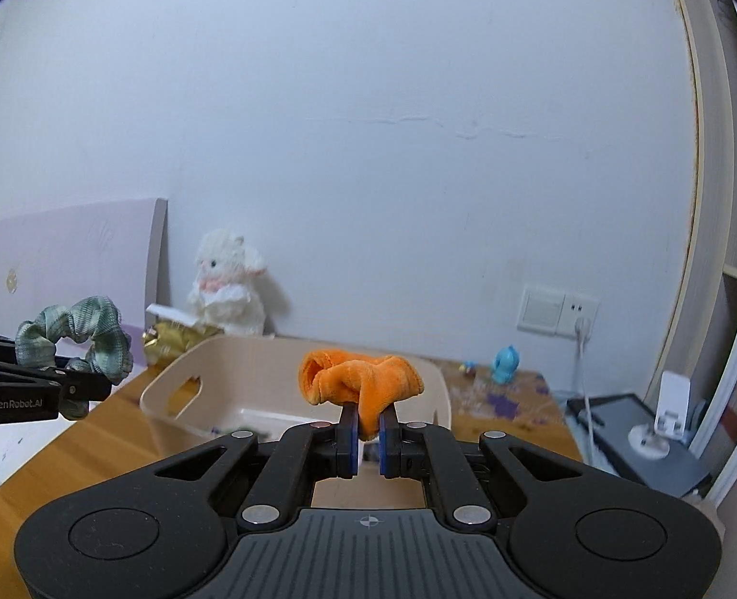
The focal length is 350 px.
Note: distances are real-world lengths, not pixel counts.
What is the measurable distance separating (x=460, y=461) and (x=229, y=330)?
620 mm

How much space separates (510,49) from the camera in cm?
53.4

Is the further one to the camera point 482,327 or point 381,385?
point 482,327

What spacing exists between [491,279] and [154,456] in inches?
24.99

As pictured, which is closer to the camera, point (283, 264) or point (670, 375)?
point (670, 375)

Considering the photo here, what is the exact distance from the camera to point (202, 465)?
2.90 inches

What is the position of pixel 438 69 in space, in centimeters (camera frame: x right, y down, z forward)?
(13.0, -43.9, 57.3)

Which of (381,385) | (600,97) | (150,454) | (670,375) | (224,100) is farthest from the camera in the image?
(224,100)

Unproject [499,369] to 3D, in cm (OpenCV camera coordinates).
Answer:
(24.5, 12.8, 63.4)

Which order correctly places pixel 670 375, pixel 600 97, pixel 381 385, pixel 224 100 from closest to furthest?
pixel 381 385 → pixel 670 375 → pixel 600 97 → pixel 224 100

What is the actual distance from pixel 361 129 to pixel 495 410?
55.5cm

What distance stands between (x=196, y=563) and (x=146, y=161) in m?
0.92

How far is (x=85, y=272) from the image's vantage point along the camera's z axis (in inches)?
28.55

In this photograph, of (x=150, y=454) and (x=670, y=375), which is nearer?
(x=150, y=454)

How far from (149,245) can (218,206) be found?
0.18 metres

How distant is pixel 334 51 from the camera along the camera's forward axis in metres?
0.59

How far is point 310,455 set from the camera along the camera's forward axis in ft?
0.27

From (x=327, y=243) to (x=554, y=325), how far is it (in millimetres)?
486

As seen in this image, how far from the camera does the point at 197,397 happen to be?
40.4 centimetres

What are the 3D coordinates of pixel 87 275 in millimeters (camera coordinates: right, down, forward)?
(-727, -79, 724)

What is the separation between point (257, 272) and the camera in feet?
2.11

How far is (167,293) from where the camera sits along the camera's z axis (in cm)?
79.1

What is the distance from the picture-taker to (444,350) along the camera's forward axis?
72.0 cm
